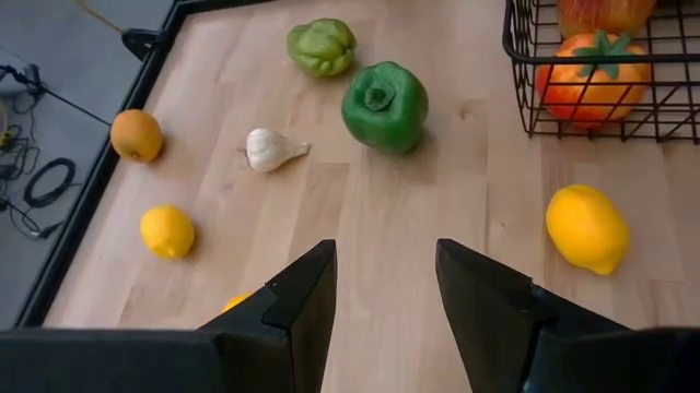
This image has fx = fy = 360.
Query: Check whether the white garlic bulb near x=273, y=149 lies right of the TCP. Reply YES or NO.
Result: NO
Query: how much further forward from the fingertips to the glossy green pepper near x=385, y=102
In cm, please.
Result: 22.8
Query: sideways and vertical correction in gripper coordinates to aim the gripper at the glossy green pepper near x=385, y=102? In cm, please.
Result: right 1.8 and up 3.0
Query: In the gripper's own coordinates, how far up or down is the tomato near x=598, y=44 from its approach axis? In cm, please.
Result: up 7.8
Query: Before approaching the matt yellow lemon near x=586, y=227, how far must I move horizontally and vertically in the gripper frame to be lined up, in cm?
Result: right 15.7 and down 4.9
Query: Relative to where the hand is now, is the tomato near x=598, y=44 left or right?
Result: right
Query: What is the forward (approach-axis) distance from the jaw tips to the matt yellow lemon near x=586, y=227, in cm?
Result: 13.4
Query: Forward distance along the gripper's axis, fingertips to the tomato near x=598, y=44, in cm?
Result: 21.5
